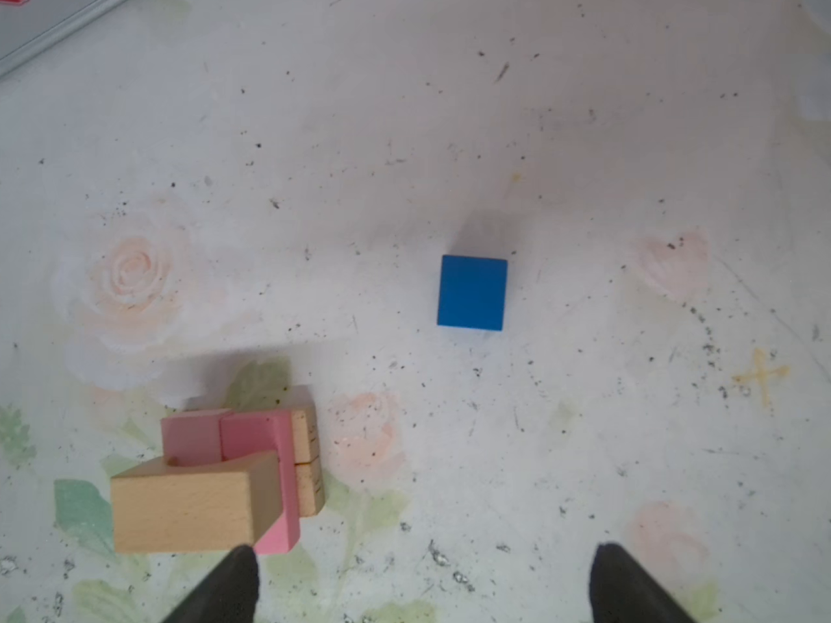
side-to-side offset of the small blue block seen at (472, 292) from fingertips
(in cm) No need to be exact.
2cm to the right.
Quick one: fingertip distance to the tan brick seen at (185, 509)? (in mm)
125mm.
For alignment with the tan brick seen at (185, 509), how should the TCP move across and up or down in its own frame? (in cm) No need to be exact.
9cm to the left and 5cm down.
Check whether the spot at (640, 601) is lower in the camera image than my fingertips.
Yes.
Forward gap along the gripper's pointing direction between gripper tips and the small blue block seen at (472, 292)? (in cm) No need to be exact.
12cm.
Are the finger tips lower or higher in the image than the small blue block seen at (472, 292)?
Lower.
